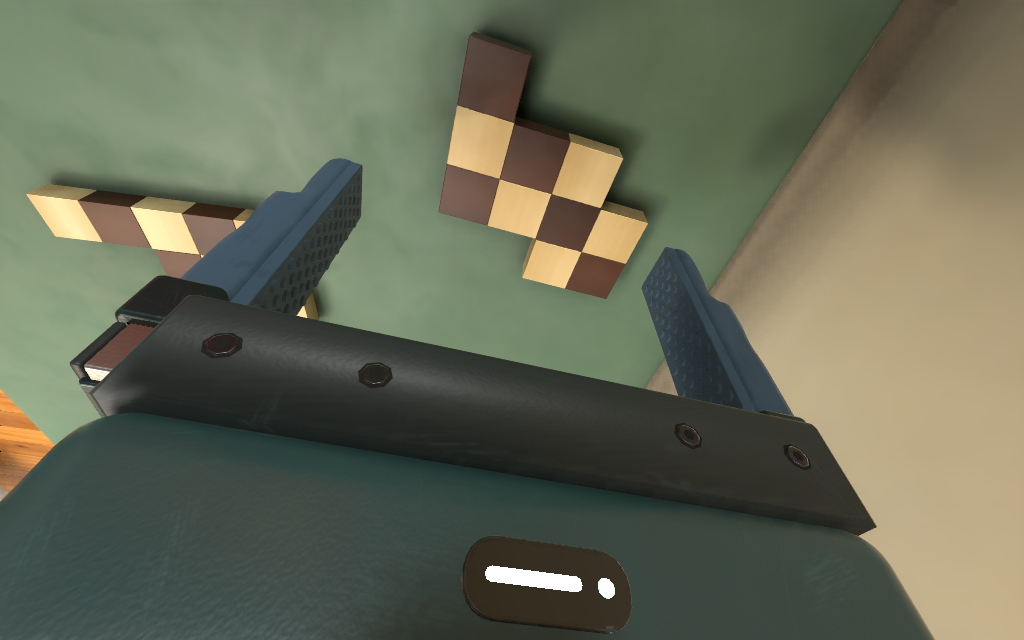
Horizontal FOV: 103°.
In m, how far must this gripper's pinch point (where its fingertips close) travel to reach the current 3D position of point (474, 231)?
0.067

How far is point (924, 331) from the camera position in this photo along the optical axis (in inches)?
5.47

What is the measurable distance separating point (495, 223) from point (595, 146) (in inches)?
2.17

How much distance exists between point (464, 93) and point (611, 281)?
0.366ft

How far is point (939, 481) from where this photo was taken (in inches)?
5.01

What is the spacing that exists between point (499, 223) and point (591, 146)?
0.052 metres

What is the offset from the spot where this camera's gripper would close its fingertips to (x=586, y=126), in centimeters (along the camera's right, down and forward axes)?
(3.1, -5.1, 2.7)

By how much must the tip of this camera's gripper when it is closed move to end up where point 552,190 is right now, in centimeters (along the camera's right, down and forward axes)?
(1.7, -2.5, 3.3)

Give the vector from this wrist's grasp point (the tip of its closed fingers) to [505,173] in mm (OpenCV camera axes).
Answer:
(-4, -31, 29)

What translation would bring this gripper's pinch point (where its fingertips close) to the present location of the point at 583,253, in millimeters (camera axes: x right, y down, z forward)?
(34, -1, 54)

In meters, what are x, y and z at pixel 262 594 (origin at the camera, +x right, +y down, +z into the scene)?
(-0.023, 0.025, 0.038)

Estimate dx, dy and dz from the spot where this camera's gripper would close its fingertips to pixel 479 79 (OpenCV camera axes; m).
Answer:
(-0.014, -0.059, 0.006)

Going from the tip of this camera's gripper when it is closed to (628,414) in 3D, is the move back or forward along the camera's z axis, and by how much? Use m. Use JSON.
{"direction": "back", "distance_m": 0.082}

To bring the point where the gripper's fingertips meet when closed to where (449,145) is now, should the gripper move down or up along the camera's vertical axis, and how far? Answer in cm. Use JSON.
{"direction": "up", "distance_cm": 4.6}

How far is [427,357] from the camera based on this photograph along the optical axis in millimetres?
65

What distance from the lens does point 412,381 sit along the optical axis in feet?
0.198

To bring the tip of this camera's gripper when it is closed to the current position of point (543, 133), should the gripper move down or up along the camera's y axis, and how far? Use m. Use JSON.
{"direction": "up", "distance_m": 0.044}

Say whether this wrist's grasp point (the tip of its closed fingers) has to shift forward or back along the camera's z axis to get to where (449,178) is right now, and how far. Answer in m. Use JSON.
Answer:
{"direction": "forward", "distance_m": 0.031}

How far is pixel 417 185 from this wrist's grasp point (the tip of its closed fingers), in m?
0.074

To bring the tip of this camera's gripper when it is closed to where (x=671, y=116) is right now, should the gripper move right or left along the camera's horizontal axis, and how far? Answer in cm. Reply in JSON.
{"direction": "right", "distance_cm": 6.6}
